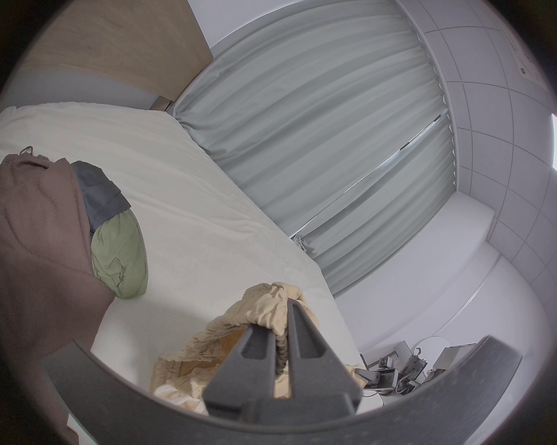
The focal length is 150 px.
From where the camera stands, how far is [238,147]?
0.962 m

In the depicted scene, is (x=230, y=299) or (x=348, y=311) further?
(x=348, y=311)

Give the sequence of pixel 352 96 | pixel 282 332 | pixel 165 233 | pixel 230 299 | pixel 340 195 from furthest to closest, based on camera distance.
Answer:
1. pixel 340 195
2. pixel 352 96
3. pixel 230 299
4. pixel 165 233
5. pixel 282 332

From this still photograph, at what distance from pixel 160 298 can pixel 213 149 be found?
3.211 feet

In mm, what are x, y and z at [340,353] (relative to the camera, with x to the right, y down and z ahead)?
(313, 664, 575)

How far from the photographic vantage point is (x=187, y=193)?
1.543 ft

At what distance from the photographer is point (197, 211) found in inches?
18.16

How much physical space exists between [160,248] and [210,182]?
50.5 centimetres

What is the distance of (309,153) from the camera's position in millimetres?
1056

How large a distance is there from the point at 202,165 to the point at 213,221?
0.424m

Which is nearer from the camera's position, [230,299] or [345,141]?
[230,299]

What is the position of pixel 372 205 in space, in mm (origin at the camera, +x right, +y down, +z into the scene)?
(922, -174, 1337)

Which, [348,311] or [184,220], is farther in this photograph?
[348,311]

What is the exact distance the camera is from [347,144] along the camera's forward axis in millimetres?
1053

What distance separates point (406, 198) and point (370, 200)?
58.9cm

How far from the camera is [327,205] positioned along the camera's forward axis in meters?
1.311

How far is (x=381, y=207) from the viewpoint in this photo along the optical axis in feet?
4.520

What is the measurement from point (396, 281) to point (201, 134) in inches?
106.31

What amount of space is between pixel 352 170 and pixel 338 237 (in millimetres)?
683

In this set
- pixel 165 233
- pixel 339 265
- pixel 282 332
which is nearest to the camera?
pixel 282 332

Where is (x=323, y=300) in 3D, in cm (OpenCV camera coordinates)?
(31.1, 54.5, 95.9)

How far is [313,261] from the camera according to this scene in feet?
5.268

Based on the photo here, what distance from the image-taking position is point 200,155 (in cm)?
80.8
